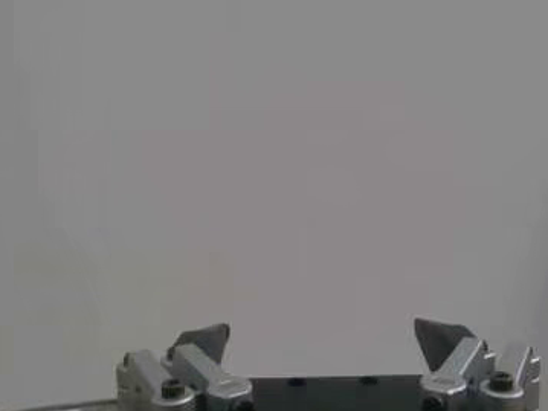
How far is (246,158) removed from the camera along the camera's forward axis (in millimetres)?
660

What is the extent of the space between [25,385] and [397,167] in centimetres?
54.1

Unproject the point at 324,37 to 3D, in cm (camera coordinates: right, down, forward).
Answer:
(7.1, -23.0, 69.8)

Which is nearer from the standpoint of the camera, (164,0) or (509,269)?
(509,269)

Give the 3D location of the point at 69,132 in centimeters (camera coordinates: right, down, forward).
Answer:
(-26.4, -9.4, 67.5)

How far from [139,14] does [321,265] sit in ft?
1.369

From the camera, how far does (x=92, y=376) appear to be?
622 mm

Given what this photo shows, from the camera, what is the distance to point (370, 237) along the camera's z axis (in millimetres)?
638

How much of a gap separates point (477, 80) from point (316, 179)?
268 mm

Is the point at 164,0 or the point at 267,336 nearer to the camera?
the point at 267,336

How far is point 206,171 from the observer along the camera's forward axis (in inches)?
25.84

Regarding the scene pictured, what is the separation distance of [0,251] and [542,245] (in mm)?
698

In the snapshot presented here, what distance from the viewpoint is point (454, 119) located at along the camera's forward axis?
67.3 cm

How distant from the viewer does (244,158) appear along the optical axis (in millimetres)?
660

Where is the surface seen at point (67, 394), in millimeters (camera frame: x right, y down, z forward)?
(-250, 231, 621)

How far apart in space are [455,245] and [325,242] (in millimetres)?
170

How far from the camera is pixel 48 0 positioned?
71.0 centimetres

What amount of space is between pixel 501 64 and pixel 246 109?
1.189 feet

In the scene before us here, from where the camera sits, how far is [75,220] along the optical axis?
0.654 metres

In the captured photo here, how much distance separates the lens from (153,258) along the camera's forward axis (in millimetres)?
640

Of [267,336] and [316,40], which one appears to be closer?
[267,336]
